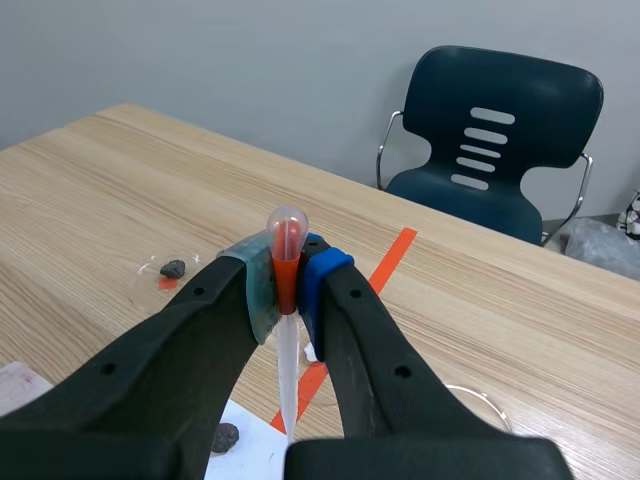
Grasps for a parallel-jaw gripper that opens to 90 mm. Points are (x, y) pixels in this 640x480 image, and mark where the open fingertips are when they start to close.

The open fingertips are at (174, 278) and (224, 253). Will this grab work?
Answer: No

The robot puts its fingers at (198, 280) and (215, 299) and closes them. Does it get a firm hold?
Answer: No

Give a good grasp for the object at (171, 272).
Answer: [[147, 291], [202, 259]]

